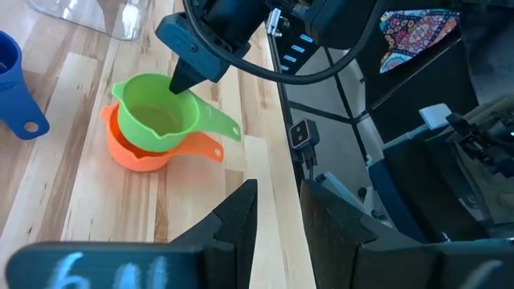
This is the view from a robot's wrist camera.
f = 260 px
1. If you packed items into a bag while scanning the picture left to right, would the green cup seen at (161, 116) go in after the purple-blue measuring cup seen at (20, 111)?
yes
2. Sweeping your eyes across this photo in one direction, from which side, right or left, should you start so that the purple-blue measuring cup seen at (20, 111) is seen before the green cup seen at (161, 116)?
left
